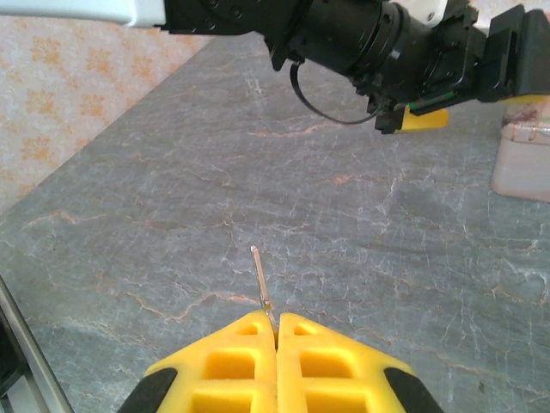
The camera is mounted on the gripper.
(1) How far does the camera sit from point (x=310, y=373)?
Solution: Measured from the camera, point (x=310, y=373) is 0.074m away.
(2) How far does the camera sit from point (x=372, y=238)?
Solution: Measured from the camera, point (x=372, y=238) is 0.339m away.
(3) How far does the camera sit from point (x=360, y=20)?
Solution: Measured from the camera, point (x=360, y=20) is 0.212m away.
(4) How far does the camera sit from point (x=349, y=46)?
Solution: Measured from the camera, point (x=349, y=46) is 0.220m away.
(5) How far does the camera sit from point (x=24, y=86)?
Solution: Measured from the camera, point (x=24, y=86) is 0.619m away.
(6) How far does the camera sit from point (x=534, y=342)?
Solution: Measured from the camera, point (x=534, y=342) is 0.243m away.
